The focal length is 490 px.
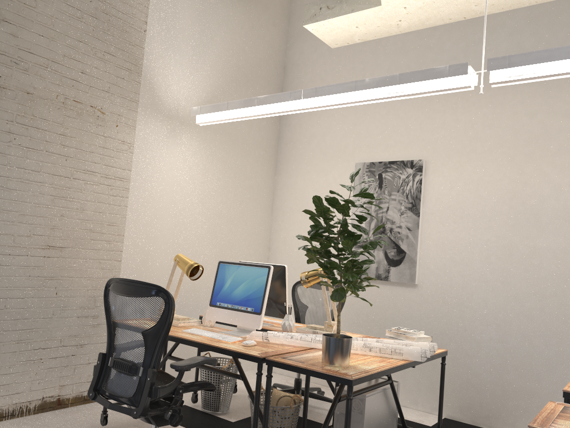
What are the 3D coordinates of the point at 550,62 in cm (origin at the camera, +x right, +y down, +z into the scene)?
(145, -87, 270)

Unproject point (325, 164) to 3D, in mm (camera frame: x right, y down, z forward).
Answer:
(442, -624, 5411)

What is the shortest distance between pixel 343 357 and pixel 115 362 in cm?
122

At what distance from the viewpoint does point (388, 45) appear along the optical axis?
16.8 feet

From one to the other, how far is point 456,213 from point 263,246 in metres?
2.18

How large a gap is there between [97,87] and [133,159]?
0.63 metres

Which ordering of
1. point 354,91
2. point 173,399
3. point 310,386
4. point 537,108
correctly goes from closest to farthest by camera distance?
1. point 173,399
2. point 354,91
3. point 537,108
4. point 310,386

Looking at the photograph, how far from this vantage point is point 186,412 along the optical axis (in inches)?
154

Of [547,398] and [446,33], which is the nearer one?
[547,398]

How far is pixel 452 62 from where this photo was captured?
468 cm

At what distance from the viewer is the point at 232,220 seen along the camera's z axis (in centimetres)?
524

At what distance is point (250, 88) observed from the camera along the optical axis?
5414mm

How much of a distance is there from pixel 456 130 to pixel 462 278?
1368mm

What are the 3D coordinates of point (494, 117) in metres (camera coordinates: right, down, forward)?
(1.87, -0.92, 4.40)

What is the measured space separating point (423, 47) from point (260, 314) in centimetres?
326

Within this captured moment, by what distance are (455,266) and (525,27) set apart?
7.16ft

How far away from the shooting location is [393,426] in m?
3.45

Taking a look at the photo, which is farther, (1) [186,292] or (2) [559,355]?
(1) [186,292]

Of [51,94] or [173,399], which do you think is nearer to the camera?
[173,399]

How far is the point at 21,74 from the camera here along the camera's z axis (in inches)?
136

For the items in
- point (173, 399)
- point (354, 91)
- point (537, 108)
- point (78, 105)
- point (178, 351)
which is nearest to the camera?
point (173, 399)

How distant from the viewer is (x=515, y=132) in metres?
4.28

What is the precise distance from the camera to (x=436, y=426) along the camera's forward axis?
13.4ft
